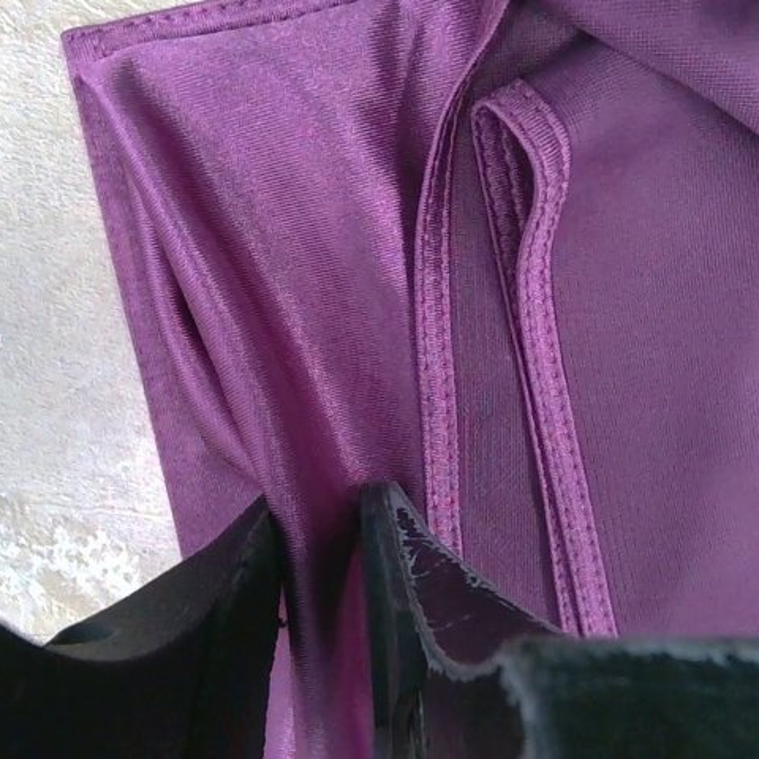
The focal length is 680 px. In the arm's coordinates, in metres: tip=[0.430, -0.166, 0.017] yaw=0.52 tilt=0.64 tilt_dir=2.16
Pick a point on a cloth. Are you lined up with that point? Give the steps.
Cloth: pixel (533, 241)
Spot straight below the gripper: (333, 500)
Offset right in the image: about 0.040 m
Offset up in the image: about 0.056 m
Image right, in the arm's axes = (cos(yaw), sin(yaw)) = (cos(0.52), sin(0.52)) = (0.868, 0.497)
Image up, in the arm's axes = (-sin(yaw), cos(yaw)) = (-0.497, 0.868)
Move = offset right * image right + offset up * image up = 0.040 * (0.868, 0.497) + 0.056 * (-0.497, 0.868) = (0.007, 0.068) m
Goal = tip + move = (0.430, -0.166) + (0.007, 0.068) = (0.437, -0.098) m
Length of the move = sqrt(0.007^2 + 0.068^2) = 0.068 m
Lined up (within 0.02 m)? 0.068 >= 0.02, so no
